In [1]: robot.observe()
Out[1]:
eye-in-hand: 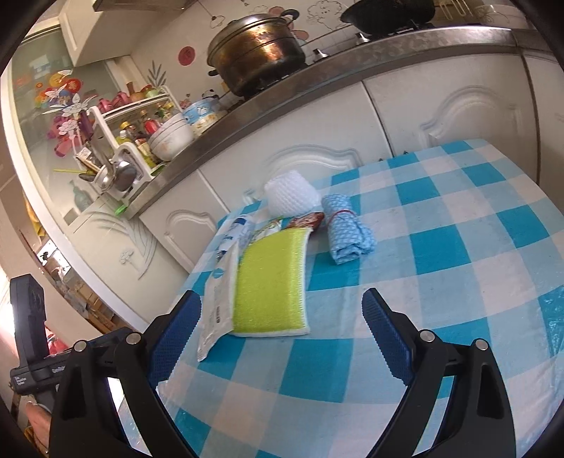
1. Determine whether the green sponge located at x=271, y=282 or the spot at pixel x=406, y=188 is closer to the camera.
It's the green sponge located at x=271, y=282.
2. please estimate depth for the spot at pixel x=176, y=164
About 18.4 inches from the camera.
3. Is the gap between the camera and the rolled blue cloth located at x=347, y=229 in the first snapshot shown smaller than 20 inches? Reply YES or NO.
YES.
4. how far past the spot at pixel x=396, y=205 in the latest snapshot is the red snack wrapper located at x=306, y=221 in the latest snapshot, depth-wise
1.5 inches, approximately.
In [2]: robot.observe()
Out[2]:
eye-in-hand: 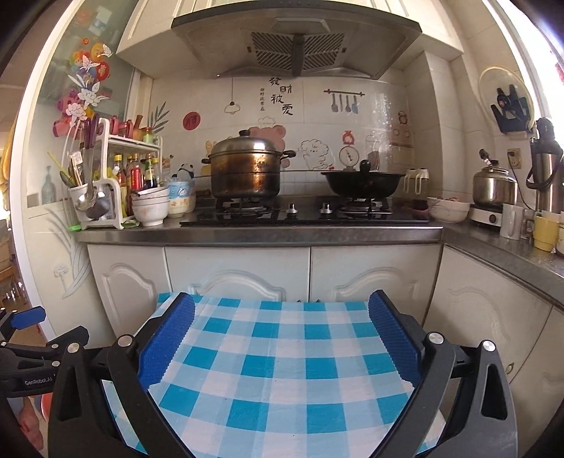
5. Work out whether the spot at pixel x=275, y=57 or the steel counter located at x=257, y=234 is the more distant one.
The spot at pixel x=275, y=57.
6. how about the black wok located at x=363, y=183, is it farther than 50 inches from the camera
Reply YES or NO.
NO.
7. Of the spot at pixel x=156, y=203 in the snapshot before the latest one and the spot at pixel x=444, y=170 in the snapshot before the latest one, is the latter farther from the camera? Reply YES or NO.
NO.
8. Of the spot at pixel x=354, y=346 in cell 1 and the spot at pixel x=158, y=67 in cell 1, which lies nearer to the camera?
The closer one is the spot at pixel x=354, y=346 in cell 1.
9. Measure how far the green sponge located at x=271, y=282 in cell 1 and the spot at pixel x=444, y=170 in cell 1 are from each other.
Looks like 11.4 inches.
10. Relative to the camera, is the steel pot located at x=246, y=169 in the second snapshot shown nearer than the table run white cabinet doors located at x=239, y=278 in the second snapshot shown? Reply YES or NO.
NO.
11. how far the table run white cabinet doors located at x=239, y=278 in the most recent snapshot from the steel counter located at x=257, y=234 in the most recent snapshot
approx 5.6 inches
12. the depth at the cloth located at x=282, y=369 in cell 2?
13.1 inches or so.
